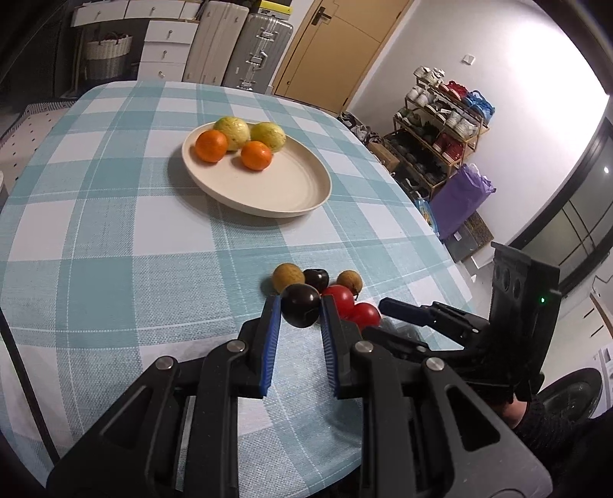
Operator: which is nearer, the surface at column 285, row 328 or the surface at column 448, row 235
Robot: The surface at column 285, row 328.
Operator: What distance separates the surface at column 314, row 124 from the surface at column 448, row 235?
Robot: 143.5 cm.
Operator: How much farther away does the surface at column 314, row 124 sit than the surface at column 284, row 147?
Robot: 17.7 cm.
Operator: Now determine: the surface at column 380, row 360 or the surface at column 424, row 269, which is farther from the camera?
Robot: The surface at column 424, row 269.
